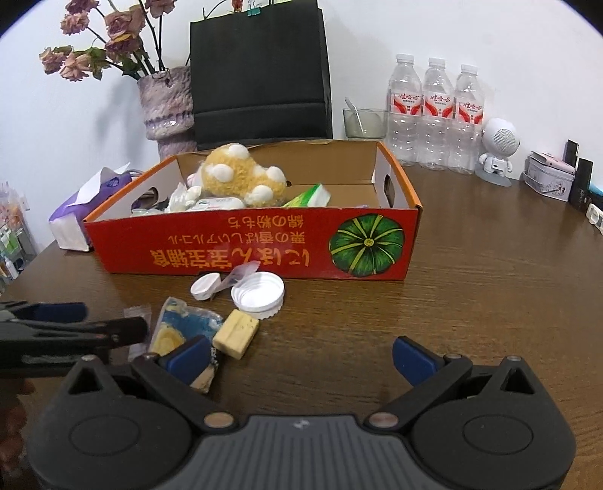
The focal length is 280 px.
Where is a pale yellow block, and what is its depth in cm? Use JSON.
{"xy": [233, 339], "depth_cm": 18.1}
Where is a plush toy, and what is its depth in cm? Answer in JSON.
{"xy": [229, 172], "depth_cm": 27.7}
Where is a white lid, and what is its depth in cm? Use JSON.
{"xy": [260, 291], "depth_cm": 21.2}
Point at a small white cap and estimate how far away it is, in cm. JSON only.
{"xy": [434, 62], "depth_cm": 36.2}
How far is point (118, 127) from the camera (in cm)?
60.9
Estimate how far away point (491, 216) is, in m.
0.325
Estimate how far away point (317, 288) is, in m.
0.235
